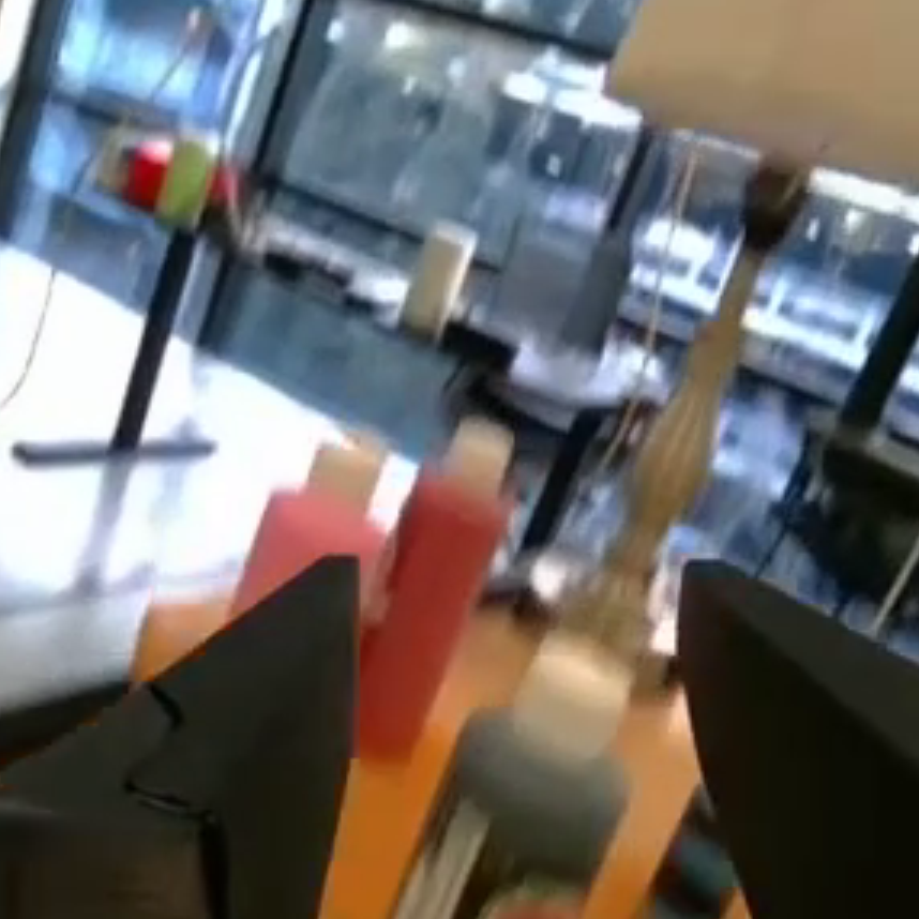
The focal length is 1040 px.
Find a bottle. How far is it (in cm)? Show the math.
Location: (522, 827)
Endpoints: (438, 801), (600, 864)
Span in the image = √((600 − 438)² + (864 − 801)²) = 174 px
Actual span ≈ 4.6 cm
Depth = focal length × actual span ÷ span in the image = 1040 × 4.6 ÷ 174 = 27.5 cm
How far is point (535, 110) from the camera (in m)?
3.880
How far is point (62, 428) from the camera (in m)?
3.161
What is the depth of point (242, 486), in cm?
332.7
